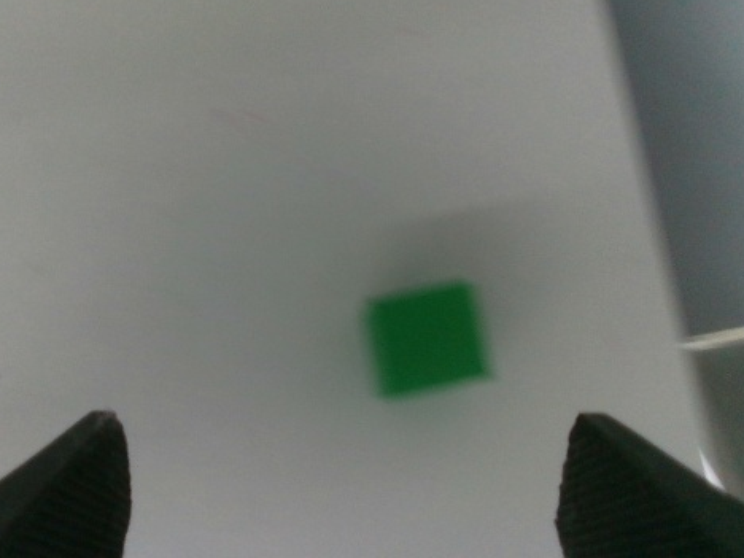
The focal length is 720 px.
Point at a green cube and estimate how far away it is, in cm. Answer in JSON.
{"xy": [426, 337], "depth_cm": 33.8}
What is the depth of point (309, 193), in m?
0.408
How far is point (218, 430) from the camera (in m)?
0.379
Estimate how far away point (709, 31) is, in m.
0.535
